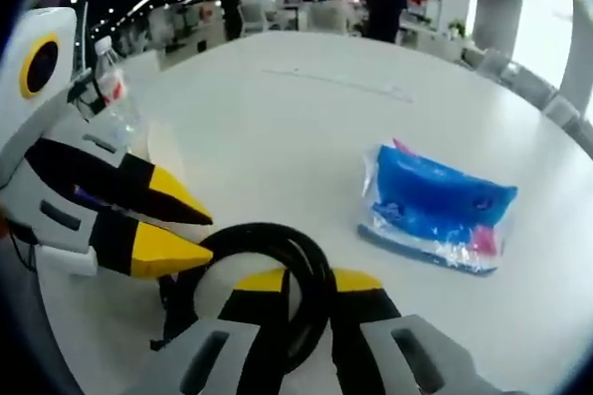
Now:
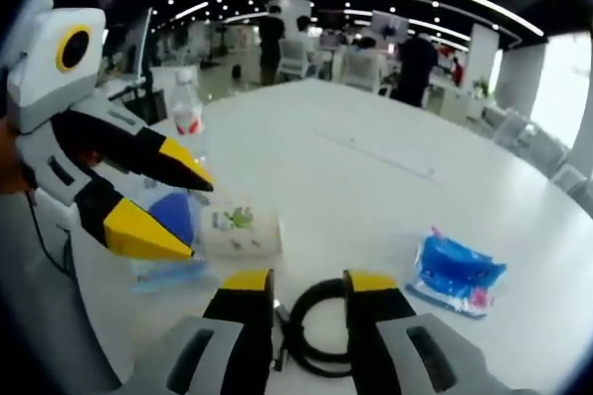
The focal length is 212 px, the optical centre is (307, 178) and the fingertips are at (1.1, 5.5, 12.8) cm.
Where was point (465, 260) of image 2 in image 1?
[451, 182]
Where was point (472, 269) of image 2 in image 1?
[465, 197]
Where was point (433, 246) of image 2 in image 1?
[393, 161]
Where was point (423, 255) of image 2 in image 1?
[378, 176]
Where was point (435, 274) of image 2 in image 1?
[406, 208]
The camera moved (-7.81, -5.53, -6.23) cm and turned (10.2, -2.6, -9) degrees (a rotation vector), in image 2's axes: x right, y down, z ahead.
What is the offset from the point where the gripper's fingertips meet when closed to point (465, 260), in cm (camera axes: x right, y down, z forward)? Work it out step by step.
Same point in image 1: (451, 182)
Lens distortion: too large to triangulate
Depth by eye ≈ 19.0 cm
Right of the camera ≈ 19.3 cm
Down from the camera ≈ 10.0 cm
Offset = (right, down, depth) - fingertips = (19.3, 10.0, 19.0) - (1.1, 5.5, 12.8) = (18.2, 4.5, 6.2) cm
Between the fingers? no
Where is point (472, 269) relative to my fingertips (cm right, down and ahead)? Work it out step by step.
Same point in image 1: (465, 197)
Lens distortion: too large to triangulate
Depth by eye ≈ 18.4 cm
Right of the camera ≈ 20.4 cm
Down from the camera ≈ 11.3 cm
Offset = (right, down, depth) - fingertips = (20.4, 11.3, 18.4) - (1.1, 5.5, 12.8) = (19.3, 5.8, 5.6) cm
Between the fingers? no
